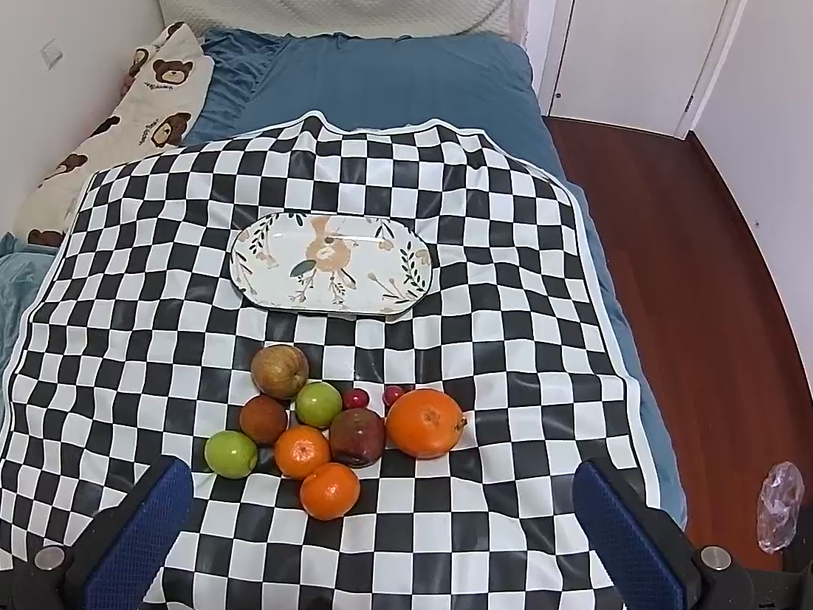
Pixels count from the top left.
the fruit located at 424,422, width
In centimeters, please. Maybe 8.0 centimeters.
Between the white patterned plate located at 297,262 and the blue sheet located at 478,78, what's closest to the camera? Going with the white patterned plate.
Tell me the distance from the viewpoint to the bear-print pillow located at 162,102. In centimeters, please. Depth: 125.8 centimeters.
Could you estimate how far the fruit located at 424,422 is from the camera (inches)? Depth: 18.5 inches.
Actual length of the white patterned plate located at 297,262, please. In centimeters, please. Approximately 27.8 centimeters.
